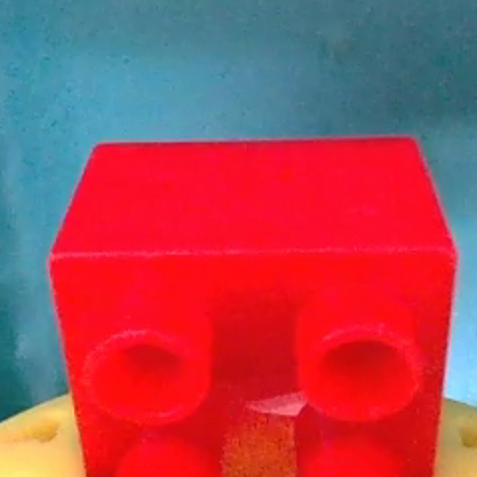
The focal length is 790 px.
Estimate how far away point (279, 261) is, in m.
0.060
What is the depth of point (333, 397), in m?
0.061
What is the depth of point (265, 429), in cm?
6.7
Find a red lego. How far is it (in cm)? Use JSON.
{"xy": [251, 289], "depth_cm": 6.2}
